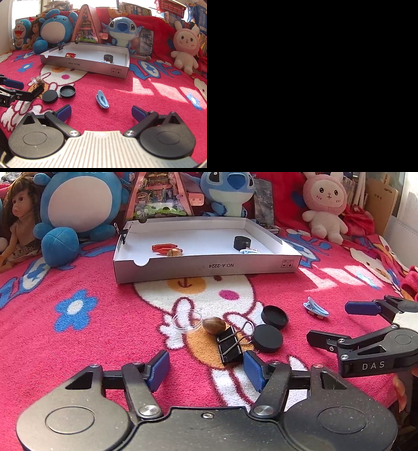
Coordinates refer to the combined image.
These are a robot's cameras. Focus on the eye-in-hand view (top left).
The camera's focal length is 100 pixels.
The image puts the small binder clip located at [61, 46] at a depth of 39 cm.
Looking at point [102, 28] and point [170, 108], what sits nearer the lens is point [170, 108].
Depth comparison of point [131, 100] and point [127, 11]: the farther is point [127, 11].
Between the small binder clip located at [61, 46] and point [102, 28], the distance is 25 cm.
The real-world distance between point [152, 28] and point [177, 74] is approximately 30 cm.
The camera sees point [109, 93] at a depth of 20 cm.
